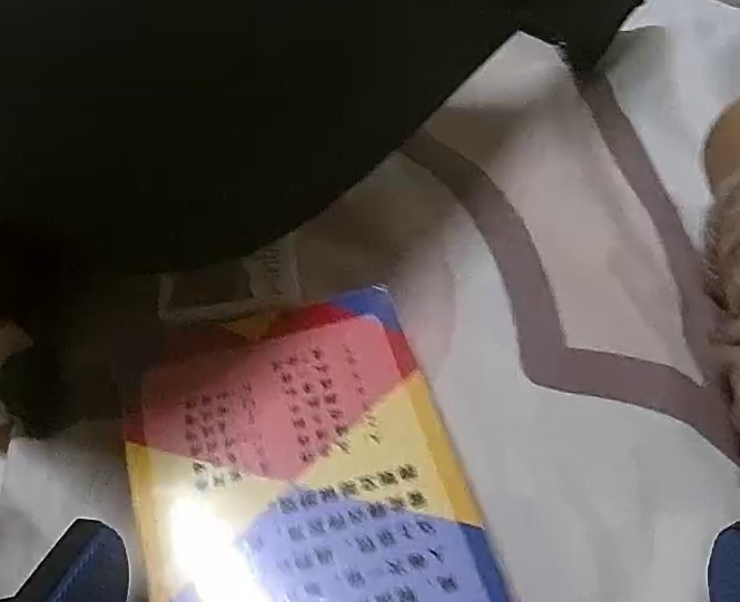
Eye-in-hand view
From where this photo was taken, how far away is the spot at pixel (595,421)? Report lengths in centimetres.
13.8 centimetres

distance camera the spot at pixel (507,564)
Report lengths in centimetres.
12.0 centimetres

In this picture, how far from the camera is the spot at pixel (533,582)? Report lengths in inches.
4.6 inches

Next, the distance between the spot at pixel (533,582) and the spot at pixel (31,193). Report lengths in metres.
0.110 metres

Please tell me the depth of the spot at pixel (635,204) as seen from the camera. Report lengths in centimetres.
17.5 centimetres

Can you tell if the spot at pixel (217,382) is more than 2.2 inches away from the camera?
yes

